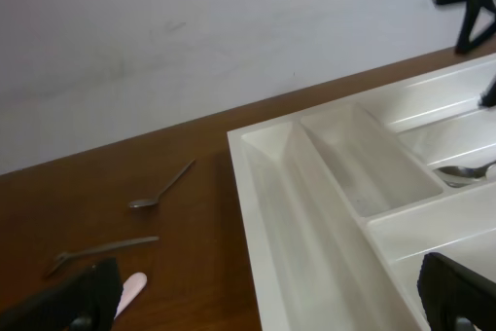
### How far is the spoon at (x=458, y=176) from where the fingertips are in m? Roughly is fine.
Approx. 0.32 m

